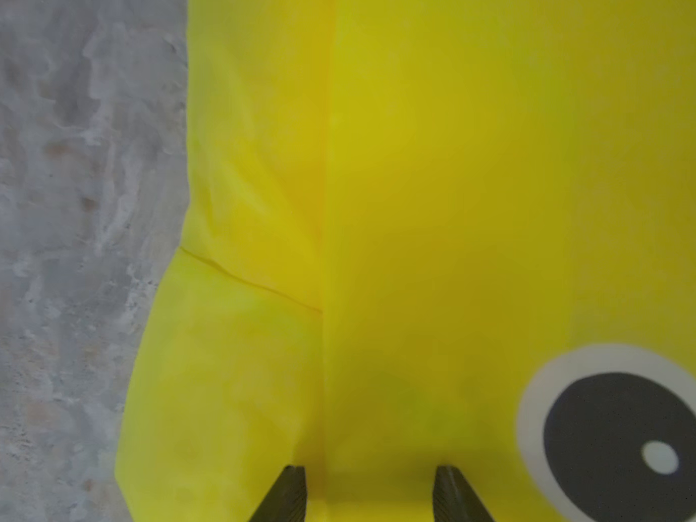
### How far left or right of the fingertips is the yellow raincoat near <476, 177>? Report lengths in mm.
Right by 27 millimeters

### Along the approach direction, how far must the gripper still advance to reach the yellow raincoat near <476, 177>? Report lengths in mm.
29 millimeters

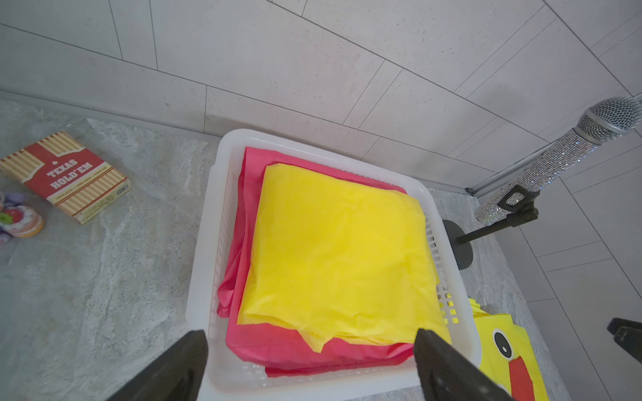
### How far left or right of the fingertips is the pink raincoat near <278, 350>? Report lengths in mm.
Left by 34 millimeters

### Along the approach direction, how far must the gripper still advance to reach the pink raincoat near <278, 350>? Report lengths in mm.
67 millimeters

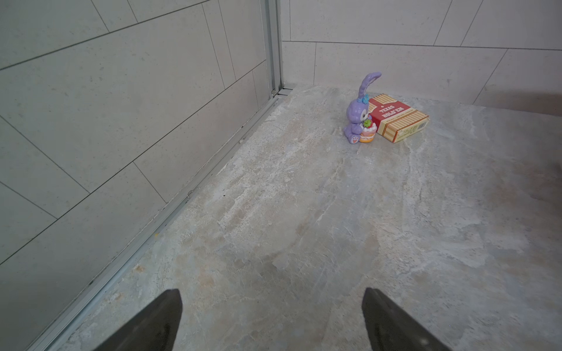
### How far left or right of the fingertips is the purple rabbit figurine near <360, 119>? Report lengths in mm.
Right by 123 millimeters

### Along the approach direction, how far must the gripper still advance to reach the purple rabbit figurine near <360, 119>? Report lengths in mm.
226 millimeters

